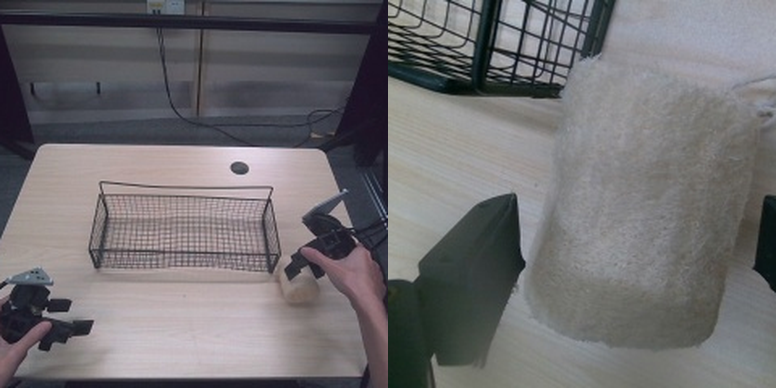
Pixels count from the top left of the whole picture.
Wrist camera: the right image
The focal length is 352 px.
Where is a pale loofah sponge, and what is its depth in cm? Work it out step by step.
Pixel: (645, 212)
Opposite edges: (615, 344), (669, 76)
Size in the image = √((669 − 615)² + (344 − 76)²) = 273 px
Physical size ≈ 6.3 cm
Distance = focal length × physical size / size in the image = 352 × 6.3 / 273 = 8.1 cm
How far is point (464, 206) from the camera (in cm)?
18.0
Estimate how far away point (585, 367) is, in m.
0.184
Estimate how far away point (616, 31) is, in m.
0.139
